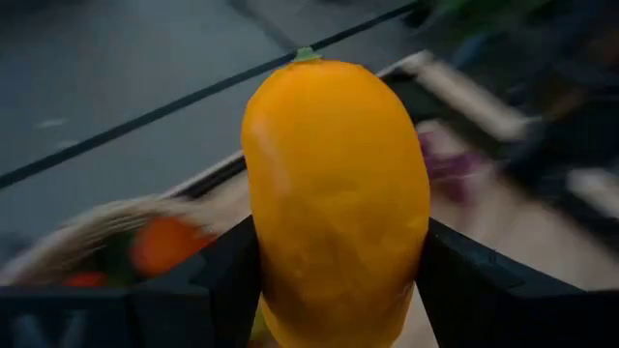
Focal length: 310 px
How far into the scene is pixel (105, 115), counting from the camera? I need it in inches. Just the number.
63.4
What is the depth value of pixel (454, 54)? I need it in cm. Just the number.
252.4
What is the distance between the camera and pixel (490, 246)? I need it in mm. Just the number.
563
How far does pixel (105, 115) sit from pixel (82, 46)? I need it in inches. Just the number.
24.6
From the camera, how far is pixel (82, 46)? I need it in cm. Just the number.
187.3
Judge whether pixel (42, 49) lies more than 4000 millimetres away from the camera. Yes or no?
no
